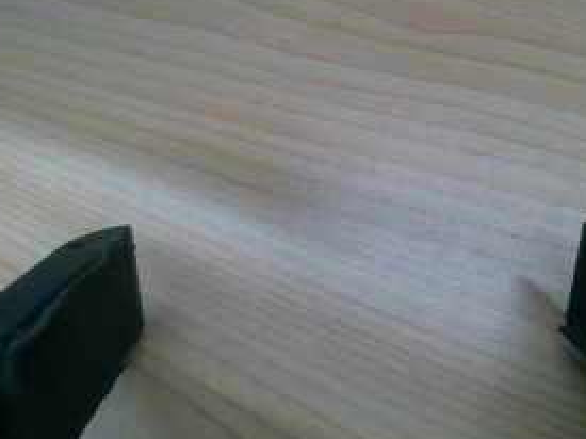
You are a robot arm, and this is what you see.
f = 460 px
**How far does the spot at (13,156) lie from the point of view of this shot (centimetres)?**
About 11.8 cm.

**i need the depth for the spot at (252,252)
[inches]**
About 4.1 in.

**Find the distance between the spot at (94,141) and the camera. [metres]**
About 0.119 m.

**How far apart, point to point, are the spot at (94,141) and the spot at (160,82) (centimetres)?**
About 2.4 cm.

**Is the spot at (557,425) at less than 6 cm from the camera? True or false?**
False.

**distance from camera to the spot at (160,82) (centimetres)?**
About 12.7 cm.

